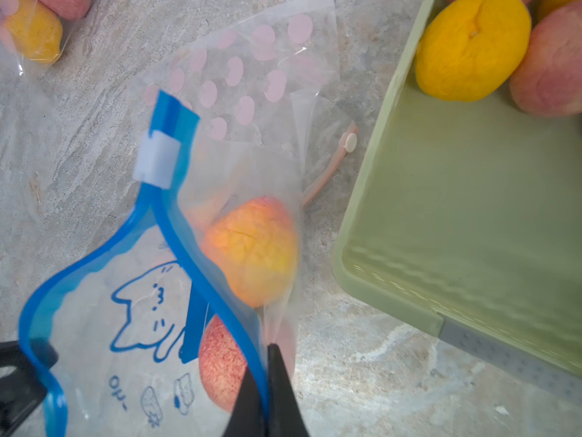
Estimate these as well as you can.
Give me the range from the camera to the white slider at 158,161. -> I'd say 3.1 inches.
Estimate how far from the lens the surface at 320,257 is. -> Depth: 9.4 inches.
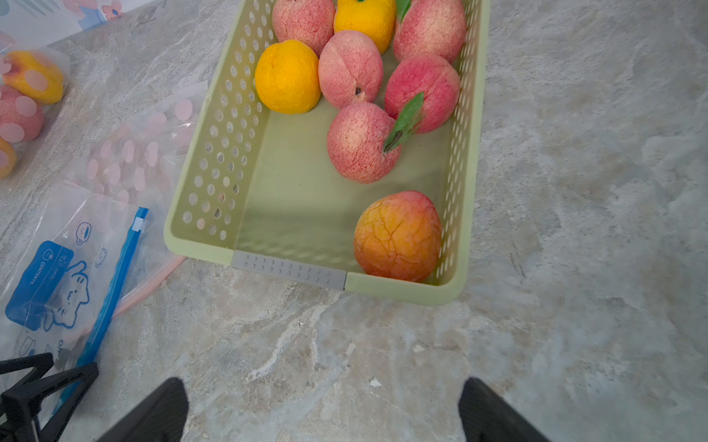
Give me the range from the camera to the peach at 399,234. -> I'd say 8.3 inches.
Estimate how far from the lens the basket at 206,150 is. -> Depth: 9.6 inches.
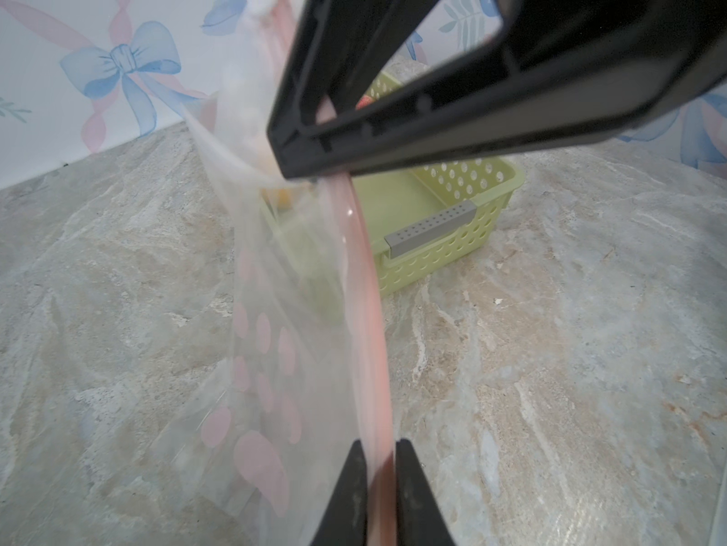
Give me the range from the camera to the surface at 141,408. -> I'd say 9.5 inches.
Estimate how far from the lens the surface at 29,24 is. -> Depth: 15.2 inches.
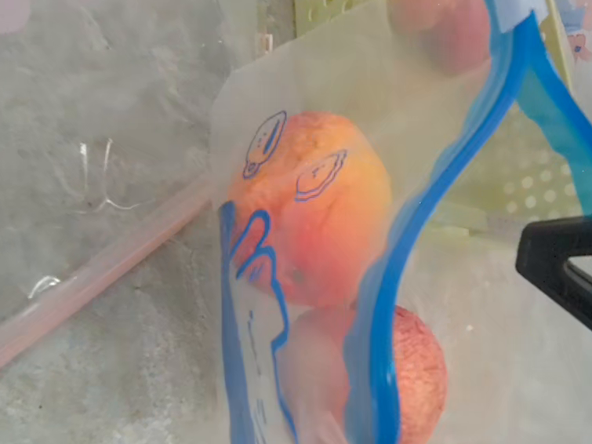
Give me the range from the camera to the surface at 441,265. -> I'd say 14.2 inches.
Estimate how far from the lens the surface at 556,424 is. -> Depth: 16.0 inches.
